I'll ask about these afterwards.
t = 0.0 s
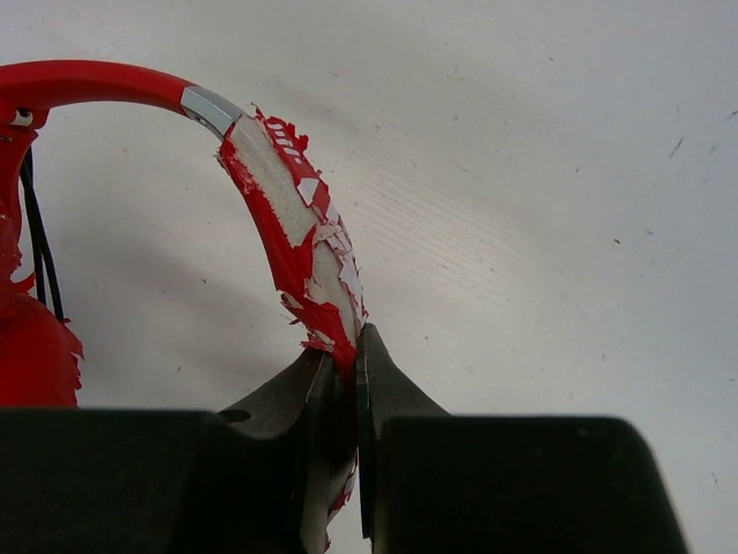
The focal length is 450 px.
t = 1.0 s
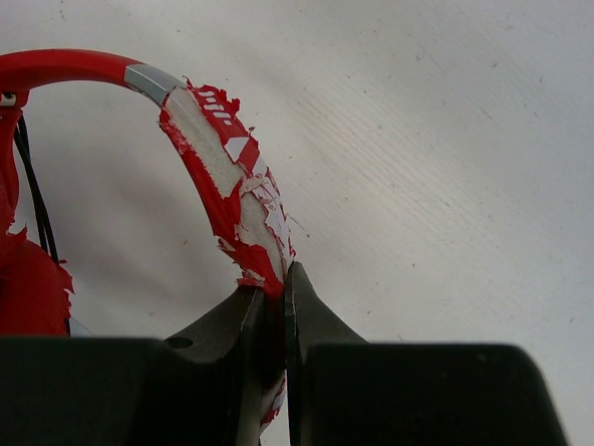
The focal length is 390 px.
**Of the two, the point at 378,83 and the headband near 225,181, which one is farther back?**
That's the point at 378,83.

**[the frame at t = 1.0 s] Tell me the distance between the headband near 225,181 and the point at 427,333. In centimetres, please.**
Straight line: 21.1cm.

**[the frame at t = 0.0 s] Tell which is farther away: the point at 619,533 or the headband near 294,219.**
The headband near 294,219 is the farther one.

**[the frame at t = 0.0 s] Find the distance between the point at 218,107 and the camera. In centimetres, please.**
About 11.0cm from the camera.

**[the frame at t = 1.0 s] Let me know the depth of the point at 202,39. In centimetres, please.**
About 24.7cm.

